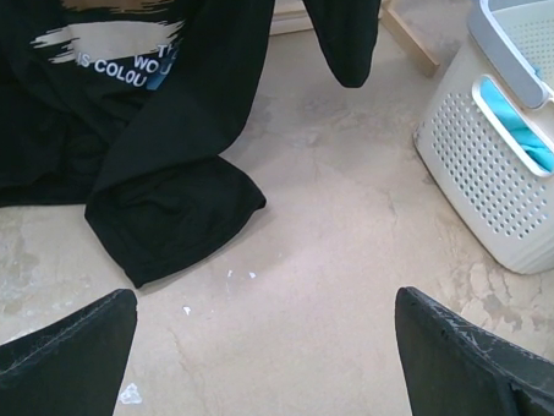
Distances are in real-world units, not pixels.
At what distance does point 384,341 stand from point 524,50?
413mm

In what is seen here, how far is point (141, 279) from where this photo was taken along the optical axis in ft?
1.40

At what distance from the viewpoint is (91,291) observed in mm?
425

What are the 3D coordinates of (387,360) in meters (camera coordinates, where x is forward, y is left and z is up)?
(0.445, -0.105, -0.145)

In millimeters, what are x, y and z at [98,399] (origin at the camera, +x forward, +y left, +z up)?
(118, 44, -47)

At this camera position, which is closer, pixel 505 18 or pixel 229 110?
pixel 229 110

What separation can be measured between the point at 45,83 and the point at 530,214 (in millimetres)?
510

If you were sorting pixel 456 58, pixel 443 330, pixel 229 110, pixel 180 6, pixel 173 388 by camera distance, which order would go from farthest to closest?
pixel 456 58 > pixel 229 110 > pixel 180 6 > pixel 173 388 > pixel 443 330

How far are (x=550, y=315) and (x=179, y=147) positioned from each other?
43.8cm

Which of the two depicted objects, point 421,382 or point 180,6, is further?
point 180,6

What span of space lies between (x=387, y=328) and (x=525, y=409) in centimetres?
41.3

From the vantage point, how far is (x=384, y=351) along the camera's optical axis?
44.9 centimetres

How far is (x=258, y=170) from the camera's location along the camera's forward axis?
1.764 ft

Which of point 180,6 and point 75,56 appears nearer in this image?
point 180,6

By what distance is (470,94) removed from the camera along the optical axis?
19.08 inches

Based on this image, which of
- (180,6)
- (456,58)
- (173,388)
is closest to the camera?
(173,388)

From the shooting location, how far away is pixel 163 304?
17.01 inches

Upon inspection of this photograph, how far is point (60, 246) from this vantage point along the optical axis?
44.2 cm

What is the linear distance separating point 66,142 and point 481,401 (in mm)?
487

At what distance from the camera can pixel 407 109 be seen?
0.65 meters

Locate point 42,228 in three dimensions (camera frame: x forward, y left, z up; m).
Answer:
(0.449, 0.220, -0.019)

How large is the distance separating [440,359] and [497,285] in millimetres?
467

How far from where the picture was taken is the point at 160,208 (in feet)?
1.54
